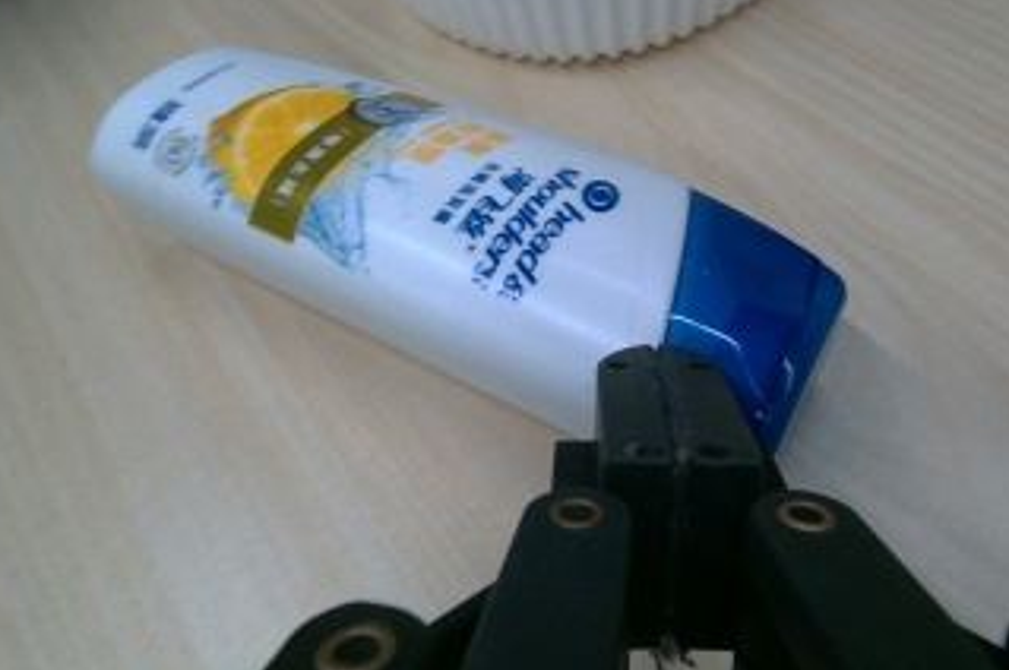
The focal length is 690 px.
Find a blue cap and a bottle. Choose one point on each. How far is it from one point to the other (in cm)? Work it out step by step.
Blue cap: pixel (760, 295), depth ~ 11.5 cm
Bottle: pixel (504, 248), depth ~ 12.4 cm
Difference in the image plane ~ 4.5 cm
Depth difference = 12.4 - 11.5 = 0.9 cm
Distance = sqrt(difference in the image plane**2 + depth difference**2) = sqrt(4.5**2 + 0.9**2) = 4.6 cm
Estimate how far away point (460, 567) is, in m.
0.130
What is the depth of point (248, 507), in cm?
14.2
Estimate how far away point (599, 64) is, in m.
0.199
